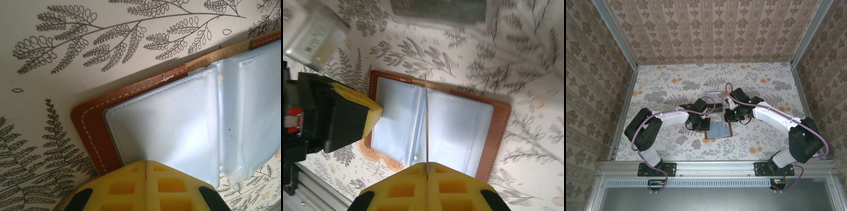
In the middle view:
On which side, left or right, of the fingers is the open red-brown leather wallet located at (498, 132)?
Right.
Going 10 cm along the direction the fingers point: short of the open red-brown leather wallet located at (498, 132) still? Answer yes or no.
No.
